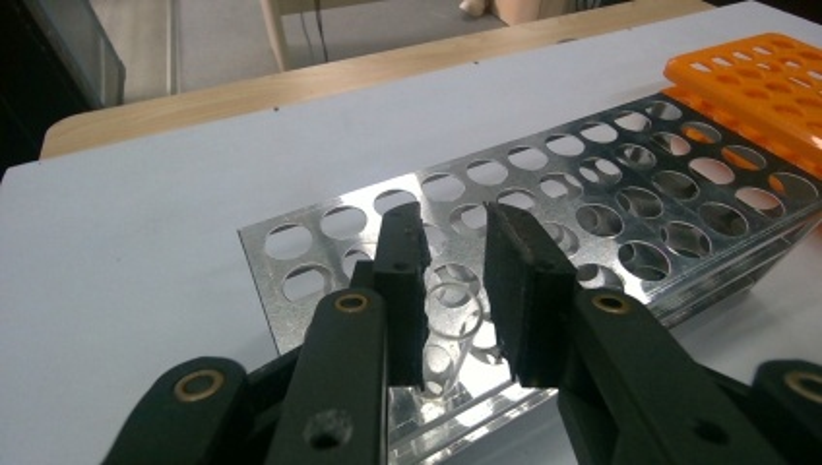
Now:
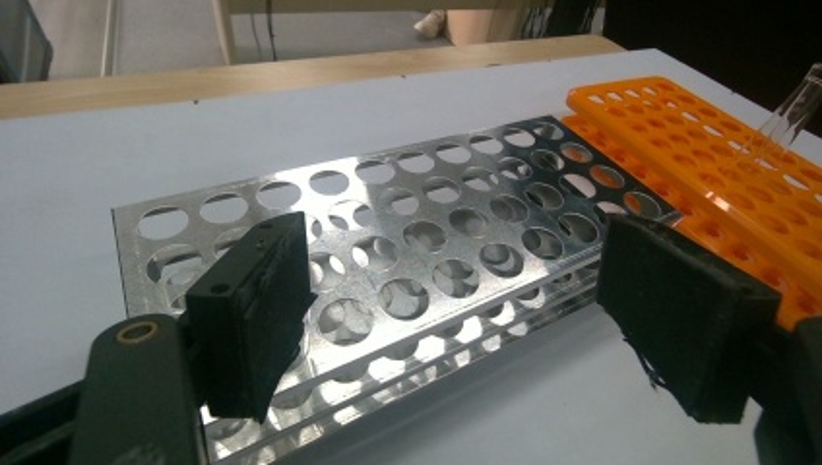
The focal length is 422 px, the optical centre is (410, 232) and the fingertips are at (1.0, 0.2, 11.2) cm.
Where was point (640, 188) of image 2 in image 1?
[787, 168]
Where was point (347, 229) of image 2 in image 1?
[473, 236]
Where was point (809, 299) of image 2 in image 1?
out of view
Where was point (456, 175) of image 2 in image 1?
[574, 169]
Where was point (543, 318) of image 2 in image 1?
[673, 320]
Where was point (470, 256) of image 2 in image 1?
[608, 259]
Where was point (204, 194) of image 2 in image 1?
[322, 208]
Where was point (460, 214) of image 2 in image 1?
[587, 212]
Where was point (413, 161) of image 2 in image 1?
[524, 157]
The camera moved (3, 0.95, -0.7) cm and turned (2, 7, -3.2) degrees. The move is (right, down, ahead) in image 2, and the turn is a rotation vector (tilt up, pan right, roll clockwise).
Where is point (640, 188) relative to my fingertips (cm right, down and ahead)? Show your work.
Match in image 1: (787, 168)
Lens distortion: small
With the camera's turn undone = (787, 168) rotated by (-2, -7, 3.2) degrees = (704, 206)
Shift in x = 704 − 640 = 64 px
Pixels from centre = 704 − 410 = 294 px
Depth = (focal length × move right − pixels from centre × move ahead) ÷ shift = (422 × 3 − 294 × (-0.7)) ÷ 64 = (1266 − (-205.8)) ÷ 64 = 1471.8 ÷ 64 = 23.0 cm
Right of the camera = (x − centre x) × depth ÷ focal length = (640 − 410) × 23.0 ÷ 422 = 12.5 cm
Down from the camera = (y − centre y) × depth ÷ focal length = (188 − 232) × 23.0 ÷ 422 = -2.4 cm
Offset = (right, down, depth) − fingertips = (12.5, -2.4, 23.0) − (1.0, 0.2, 11.2) = (11.5, -2.6, 11.8) cm
Would closing now pinch that exact spot? no
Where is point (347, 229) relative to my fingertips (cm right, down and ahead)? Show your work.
Match in image 1: (473, 236)
Lens distortion: small
With the camera's turn undone = (473, 236) rotated by (-2, -7, 3.2) degrees = (420, 253)
Shift in x = 420 − 347 = 73 px
Pixels from centre = 420 − 410 = 10 px
Depth = (focal length × move right − pixels from centre × move ahead) ÷ shift = (422 × 3 − 10 × (-0.7)) ÷ 73 = (1266 − (-7)) ÷ 73 = 1273 ÷ 73 = 17.4 cm
Right of the camera = (x − centre x) × depth ÷ focal length = (347 − 410) × 17.4 ÷ 422 = -2.6 cm
Down from the camera = (y − centre y) × depth ÷ focal length = (229 − 232) × 17.4 ÷ 422 = -0.1 cm
Offset = (right, down, depth) − fingertips = (-2.6, -0.1, 17.4) − (1.0, 0.2, 11.2) = (-3.6, -0.3, 6.2) cm
Would closing now pinch that exact spot? no
